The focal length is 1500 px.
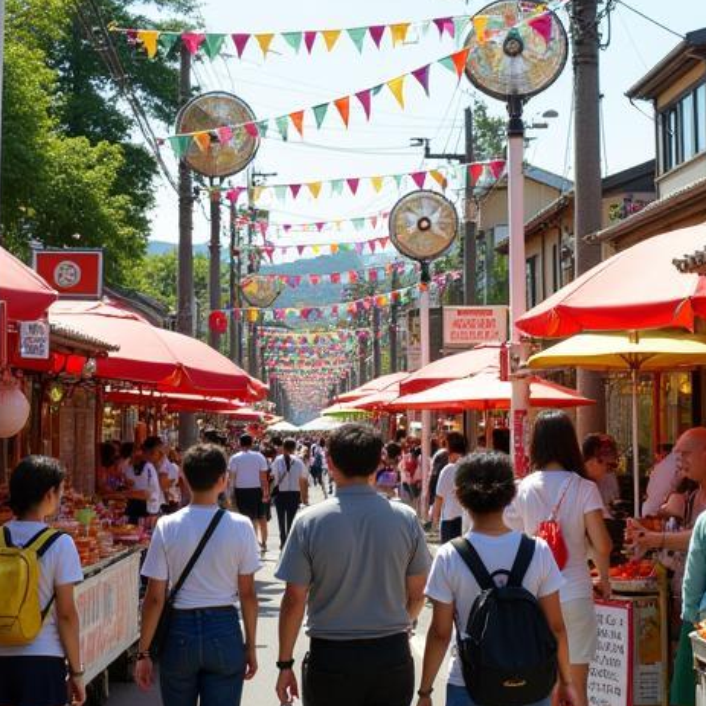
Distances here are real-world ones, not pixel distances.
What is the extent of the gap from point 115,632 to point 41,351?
306cm

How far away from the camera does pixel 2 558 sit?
6.81m

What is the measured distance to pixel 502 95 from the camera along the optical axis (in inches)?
624

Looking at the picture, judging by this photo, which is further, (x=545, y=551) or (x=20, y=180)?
(x=20, y=180)

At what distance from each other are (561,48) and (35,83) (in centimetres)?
1464

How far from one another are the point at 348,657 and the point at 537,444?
2.68m

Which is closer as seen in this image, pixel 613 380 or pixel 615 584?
pixel 615 584

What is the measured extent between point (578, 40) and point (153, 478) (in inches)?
338

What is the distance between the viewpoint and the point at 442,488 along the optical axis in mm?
17939

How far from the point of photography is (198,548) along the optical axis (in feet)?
23.7

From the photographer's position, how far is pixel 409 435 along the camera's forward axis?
4818 cm

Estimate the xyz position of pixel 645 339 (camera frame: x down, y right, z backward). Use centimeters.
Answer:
(-12, 262, -1334)

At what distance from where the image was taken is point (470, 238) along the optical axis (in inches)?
1450

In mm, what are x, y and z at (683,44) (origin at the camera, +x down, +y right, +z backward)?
(-5258, 5649, -25243)

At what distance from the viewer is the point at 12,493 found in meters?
7.00

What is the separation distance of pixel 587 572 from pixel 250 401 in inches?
615

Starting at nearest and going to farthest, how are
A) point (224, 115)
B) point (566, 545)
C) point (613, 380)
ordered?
point (566, 545)
point (224, 115)
point (613, 380)

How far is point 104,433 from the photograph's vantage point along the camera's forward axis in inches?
1509

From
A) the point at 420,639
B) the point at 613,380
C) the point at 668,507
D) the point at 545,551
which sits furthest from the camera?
the point at 613,380

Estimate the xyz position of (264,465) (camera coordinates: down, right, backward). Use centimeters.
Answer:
(209, -164, -2797)

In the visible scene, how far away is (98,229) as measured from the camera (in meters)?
31.3

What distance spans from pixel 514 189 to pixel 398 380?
1440 centimetres
